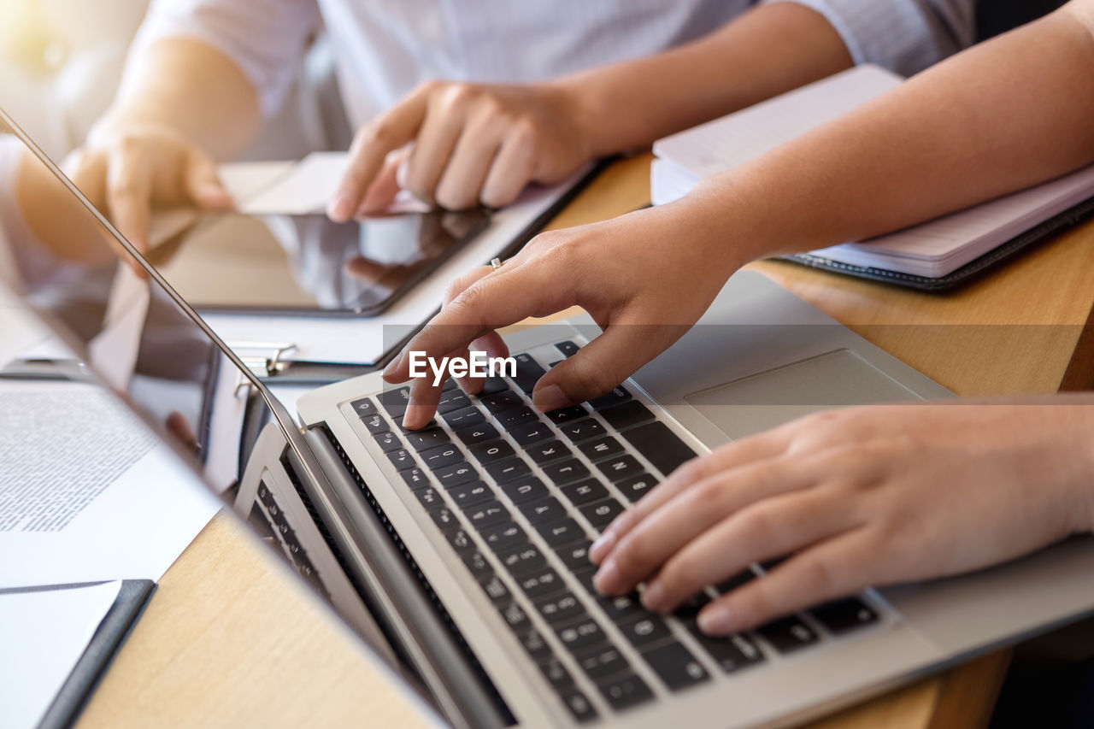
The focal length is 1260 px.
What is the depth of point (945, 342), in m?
0.673
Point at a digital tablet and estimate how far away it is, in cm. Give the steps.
Pixel: (308, 261)
Edge pixels: (161, 272), (489, 222)
Size in the image = sqrt((489 - 161)^2 + (272 - 222)^2) = 332 px
Actual size: about 22.4 cm
Distance from the camera = focal length * actual size / size in the image = 1260 * 22.4 / 332 = 85.0 cm
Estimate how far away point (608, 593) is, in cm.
50.8
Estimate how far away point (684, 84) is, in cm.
100.3
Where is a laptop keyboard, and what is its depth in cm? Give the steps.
Pixel: (557, 526)
Edge pixels: (391, 390), (737, 670)
Size in the image = sqrt((737 - 391)^2 + (670 - 390)^2) = 445 px
Actual size: about 19.8 cm
Distance from the camera = focal length * actual size / size in the image = 1260 * 19.8 / 445 = 56.1 cm
